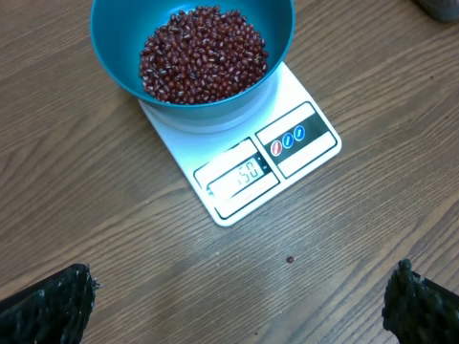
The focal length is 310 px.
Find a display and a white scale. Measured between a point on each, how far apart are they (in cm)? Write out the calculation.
Display: pixel (240, 177), depth ≈ 30.5 cm
White scale: pixel (245, 156), depth ≈ 30.8 cm
Gap in the image plane ≈ 2.1 cm
Depth gap = 30.8 − 30.5 = 0.3 cm
Total distance = √(gap in the image plane² + depth gap²) = √(2.1² + 0.3²) = 2.1 cm
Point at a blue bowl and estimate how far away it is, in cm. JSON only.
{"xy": [125, 19], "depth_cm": 28.3}
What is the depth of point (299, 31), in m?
0.370
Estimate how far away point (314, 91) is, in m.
0.349
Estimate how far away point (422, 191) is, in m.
0.320
